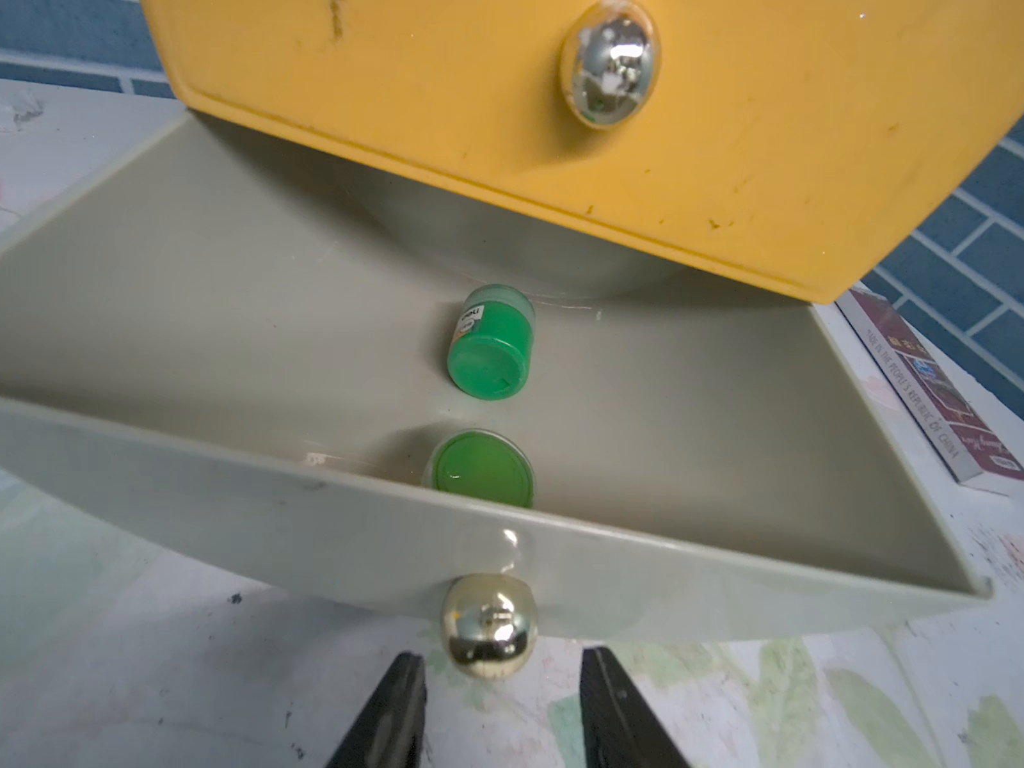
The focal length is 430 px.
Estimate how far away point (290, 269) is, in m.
0.154
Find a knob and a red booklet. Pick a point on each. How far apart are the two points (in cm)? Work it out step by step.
Knob: pixel (489, 626), depth ≈ 8.5 cm
Red booklet: pixel (931, 393), depth ≈ 33.0 cm
Difference in the image plane ≈ 33.5 cm
Depth difference = 33.0 - 8.5 = 24.5 cm
Straight-line distance = sqrt(difference in the image plane^2 + depth difference^2) = sqrt(33.5^2 + 24.5^2) = 41.5 cm
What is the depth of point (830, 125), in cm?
11.3
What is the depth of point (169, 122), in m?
0.115
